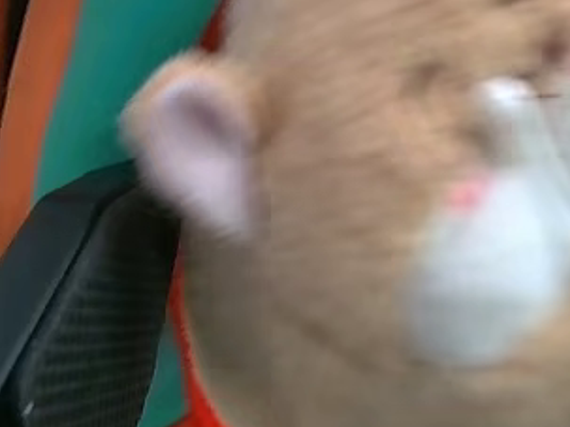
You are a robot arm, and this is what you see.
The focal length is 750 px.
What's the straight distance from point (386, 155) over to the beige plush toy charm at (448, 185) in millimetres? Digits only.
7
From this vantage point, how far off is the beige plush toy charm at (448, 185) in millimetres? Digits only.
73
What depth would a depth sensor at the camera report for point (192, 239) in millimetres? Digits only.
89
